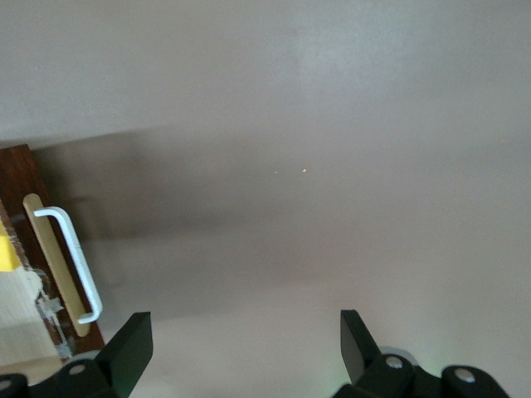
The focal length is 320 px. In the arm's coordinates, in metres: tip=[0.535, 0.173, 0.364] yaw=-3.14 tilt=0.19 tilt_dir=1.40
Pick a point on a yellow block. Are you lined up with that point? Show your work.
Yellow block: at (10, 261)
Where the gripper would land: (265, 169)
Offset right in the picture: about -0.308 m
Offset up in the picture: about -0.080 m
Picture right, in the arm's axes = (cos(yaw), sin(yaw)) = (cos(-3.14), sin(-3.14)) = (-1.000, -0.002)
Picture up, in the arm's axes = (-sin(yaw), cos(yaw)) = (0.002, -1.000)
Move = offset right * picture right + offset up * picture up = -0.308 * (-1.000, -0.002) + (-0.080) * (0.002, -1.000) = (0.308, 0.081) m
New position = tip + move = (0.535, 0.173) + (0.308, 0.081) = (0.843, 0.254) m
Distance to move = sqrt(0.308^2 + 0.081^2) = 0.318 m
Lined up (within 0.02 m)? 0.318 >= 0.02, so no
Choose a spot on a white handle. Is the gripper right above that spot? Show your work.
White handle: at (54, 211)
Where the gripper would land: (265, 169)
Offset right in the picture: about -0.257 m
Offset up in the picture: about -0.023 m
Picture right, in the arm's axes = (cos(yaw), sin(yaw)) = (cos(-3.14), sin(-3.14)) = (-1.000, -0.002)
Picture up, in the arm's axes = (-sin(yaw), cos(yaw)) = (0.002, -1.000)
Move = offset right * picture right + offset up * picture up = -0.257 * (-1.000, -0.002) + (-0.023) * (0.002, -1.000) = (0.257, 0.024) m
New position = tip + move = (0.535, 0.173) + (0.257, 0.024) = (0.792, 0.197) m
Distance to move = sqrt(0.257^2 + 0.024^2) = 0.258 m
Lined up (within 0.02 m)? 0.258 >= 0.02, so no
